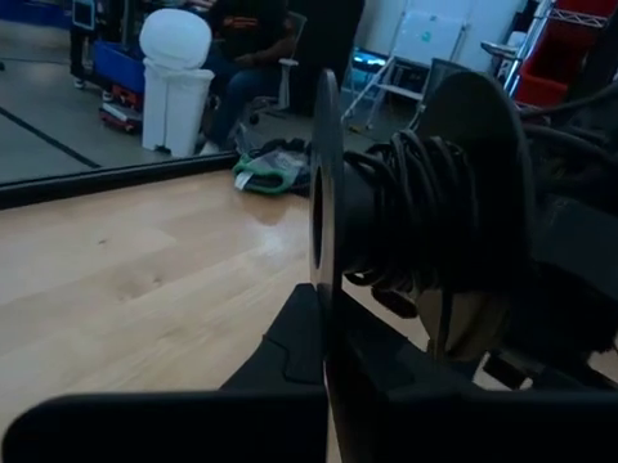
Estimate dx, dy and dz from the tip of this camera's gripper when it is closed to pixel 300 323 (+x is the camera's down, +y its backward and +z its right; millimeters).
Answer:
(-2, 28, -6)

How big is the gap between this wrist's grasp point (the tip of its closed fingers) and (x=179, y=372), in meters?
0.182

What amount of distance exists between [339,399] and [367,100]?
4450 mm

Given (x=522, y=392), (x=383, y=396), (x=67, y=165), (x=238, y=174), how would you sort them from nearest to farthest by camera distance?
(x=522, y=392)
(x=383, y=396)
(x=238, y=174)
(x=67, y=165)

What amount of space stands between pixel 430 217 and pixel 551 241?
0.079m

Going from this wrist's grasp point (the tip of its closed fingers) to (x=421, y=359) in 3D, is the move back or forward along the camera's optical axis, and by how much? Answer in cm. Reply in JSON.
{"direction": "back", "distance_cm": 4.1}

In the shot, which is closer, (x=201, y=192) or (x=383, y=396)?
(x=383, y=396)

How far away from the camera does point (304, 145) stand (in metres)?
0.712

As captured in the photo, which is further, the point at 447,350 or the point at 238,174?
the point at 238,174

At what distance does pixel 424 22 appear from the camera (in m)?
3.742

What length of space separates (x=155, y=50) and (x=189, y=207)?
8.172 feet

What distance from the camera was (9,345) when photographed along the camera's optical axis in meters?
0.236

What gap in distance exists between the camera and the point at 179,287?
0.330 meters

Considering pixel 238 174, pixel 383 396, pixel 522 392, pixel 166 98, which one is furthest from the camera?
pixel 166 98

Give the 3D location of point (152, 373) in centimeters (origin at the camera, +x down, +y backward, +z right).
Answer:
(8.7, -24.8, -9.6)

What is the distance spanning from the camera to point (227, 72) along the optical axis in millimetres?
2800

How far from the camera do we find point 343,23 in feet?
11.387

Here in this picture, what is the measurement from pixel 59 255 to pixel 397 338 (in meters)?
0.330

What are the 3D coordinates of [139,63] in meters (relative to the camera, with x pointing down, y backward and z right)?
(-1.217, -2.955, -1.229)

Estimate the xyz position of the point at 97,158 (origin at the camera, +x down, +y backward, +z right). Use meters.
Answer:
(-0.452, -2.519, -1.318)

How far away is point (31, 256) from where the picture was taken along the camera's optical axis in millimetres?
313

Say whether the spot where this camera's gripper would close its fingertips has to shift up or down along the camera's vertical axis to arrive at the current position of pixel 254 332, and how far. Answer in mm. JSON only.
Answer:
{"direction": "down", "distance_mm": 55}

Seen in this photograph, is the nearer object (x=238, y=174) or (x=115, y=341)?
(x=115, y=341)

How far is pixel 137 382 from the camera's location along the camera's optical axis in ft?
0.785

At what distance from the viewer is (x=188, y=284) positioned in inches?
13.26

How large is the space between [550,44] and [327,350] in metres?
1.910

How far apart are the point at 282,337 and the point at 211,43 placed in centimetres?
304.7
